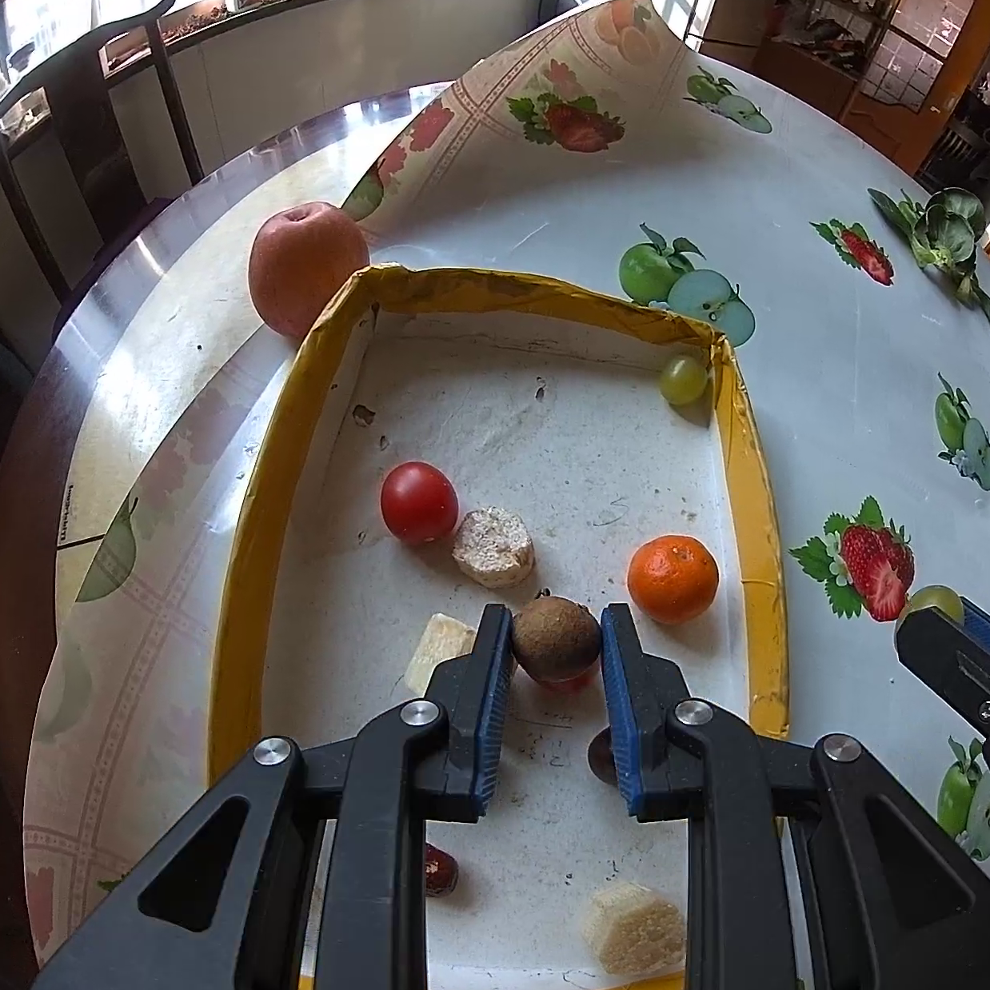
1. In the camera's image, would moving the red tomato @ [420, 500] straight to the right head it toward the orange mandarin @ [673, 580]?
yes
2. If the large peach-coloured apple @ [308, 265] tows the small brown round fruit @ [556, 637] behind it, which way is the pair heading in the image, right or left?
left
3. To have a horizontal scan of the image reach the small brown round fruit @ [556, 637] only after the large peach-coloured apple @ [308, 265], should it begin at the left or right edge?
left
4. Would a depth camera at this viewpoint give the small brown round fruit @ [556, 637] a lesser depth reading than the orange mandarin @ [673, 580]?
yes
